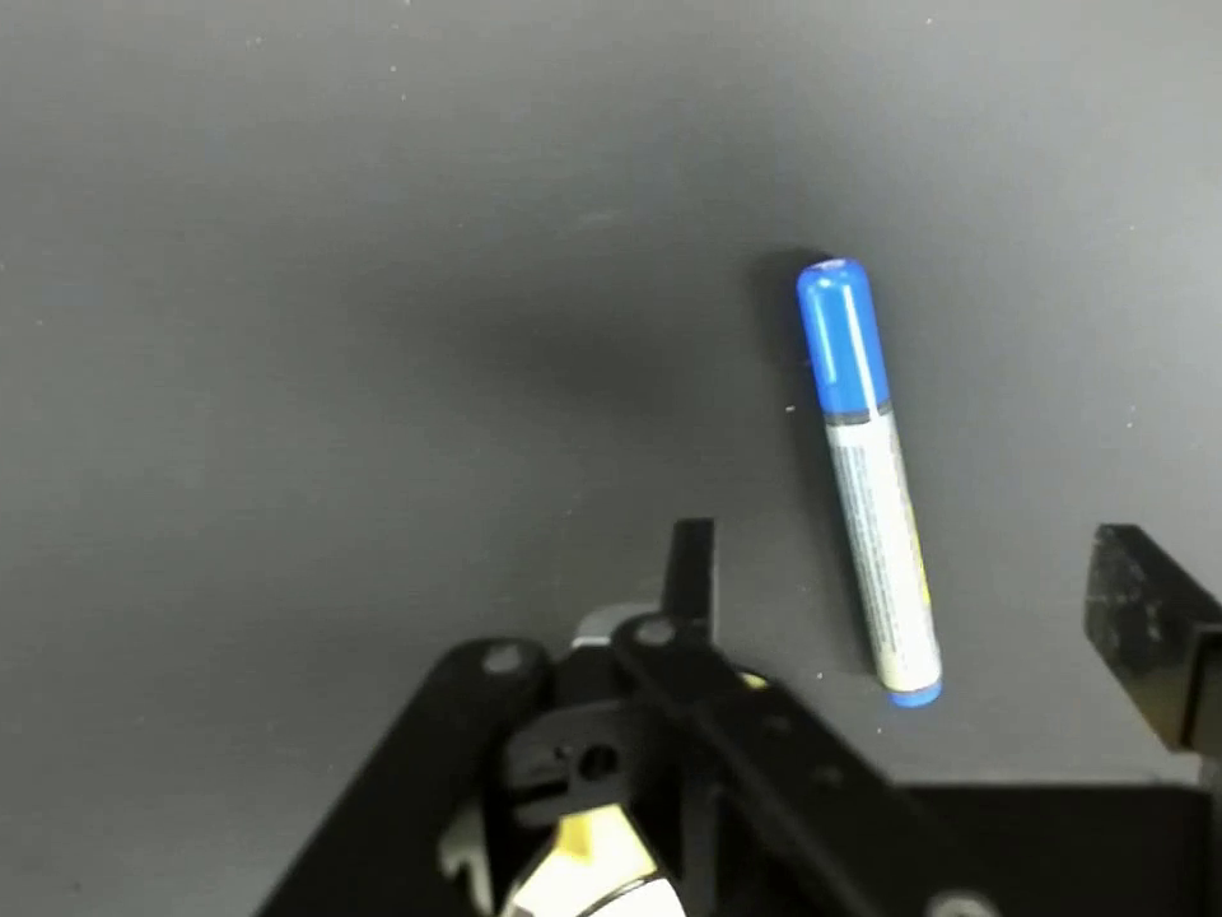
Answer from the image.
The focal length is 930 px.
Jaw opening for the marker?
1.9 centimeters

